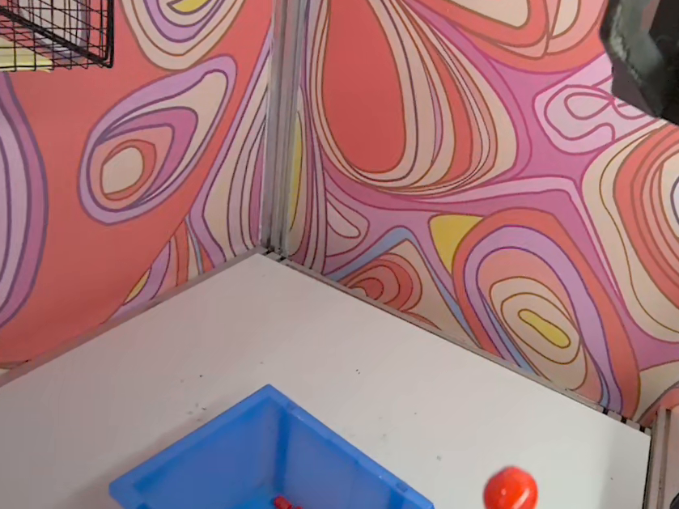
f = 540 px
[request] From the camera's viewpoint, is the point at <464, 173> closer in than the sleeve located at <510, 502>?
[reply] No.
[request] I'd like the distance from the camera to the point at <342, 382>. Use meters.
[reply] 0.764 m.
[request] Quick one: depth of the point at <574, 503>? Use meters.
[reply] 0.604 m.
